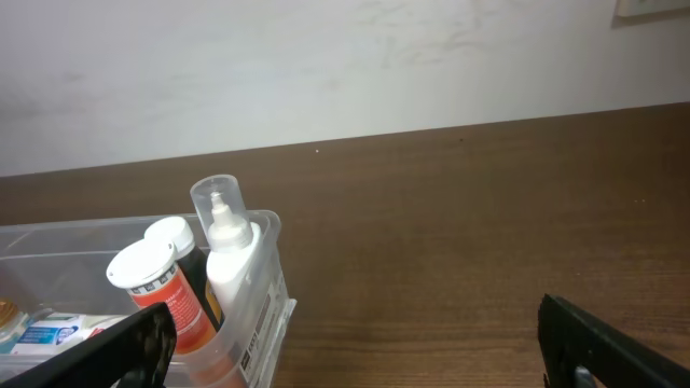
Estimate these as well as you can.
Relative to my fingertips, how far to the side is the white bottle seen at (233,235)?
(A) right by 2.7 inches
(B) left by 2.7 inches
B
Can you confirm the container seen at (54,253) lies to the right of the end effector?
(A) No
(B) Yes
A
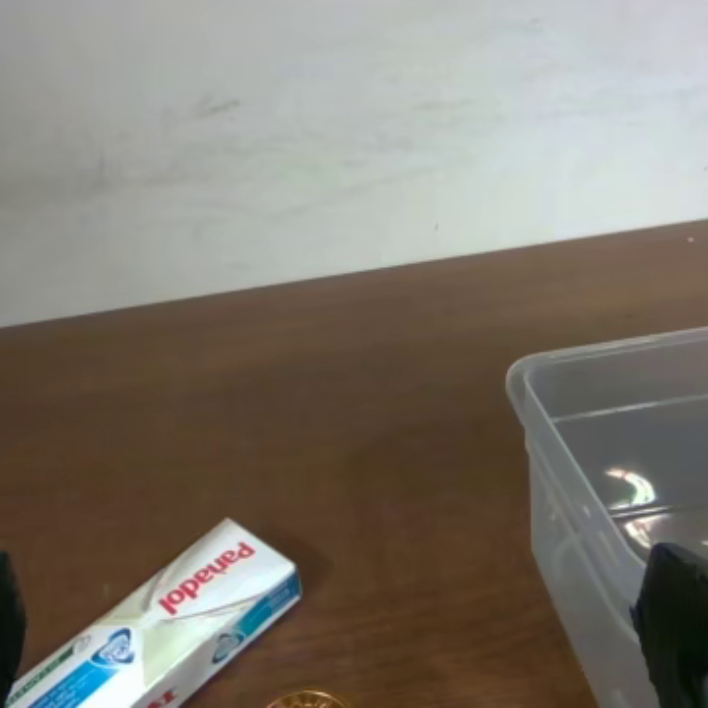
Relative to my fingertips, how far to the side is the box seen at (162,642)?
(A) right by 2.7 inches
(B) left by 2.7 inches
B
